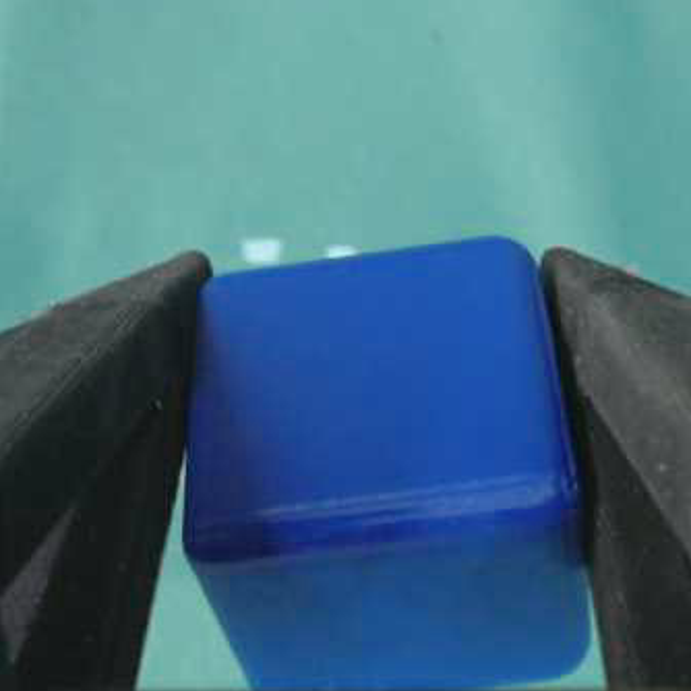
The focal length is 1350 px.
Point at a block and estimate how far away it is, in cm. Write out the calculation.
Pixel: (377, 441)
Opposite edges: (184, 498), (572, 453)
Size in the image = √((572 - 184)² + (498 - 453)²) = 391 px
Actual size ≈ 3.8 cm
Distance = focal length · actual size / size in the image = 1350 · 3.8 / 391 = 13.1 cm
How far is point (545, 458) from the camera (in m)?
0.13
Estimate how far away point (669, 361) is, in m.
0.11
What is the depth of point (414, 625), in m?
0.14
